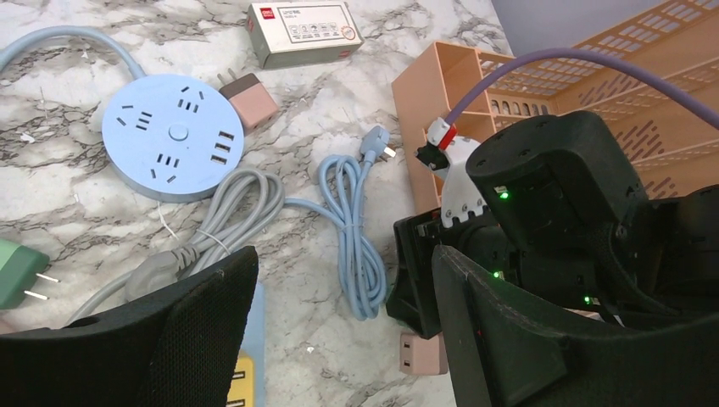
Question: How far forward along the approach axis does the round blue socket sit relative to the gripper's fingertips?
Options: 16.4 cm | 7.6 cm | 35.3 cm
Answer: 16.4 cm

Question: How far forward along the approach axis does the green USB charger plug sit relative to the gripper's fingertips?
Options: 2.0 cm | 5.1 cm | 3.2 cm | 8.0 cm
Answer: 5.1 cm

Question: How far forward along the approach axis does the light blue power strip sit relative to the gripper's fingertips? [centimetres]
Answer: 2.7 cm

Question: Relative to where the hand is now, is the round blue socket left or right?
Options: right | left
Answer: left

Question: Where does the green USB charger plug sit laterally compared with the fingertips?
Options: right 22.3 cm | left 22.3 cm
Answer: left 22.3 cm

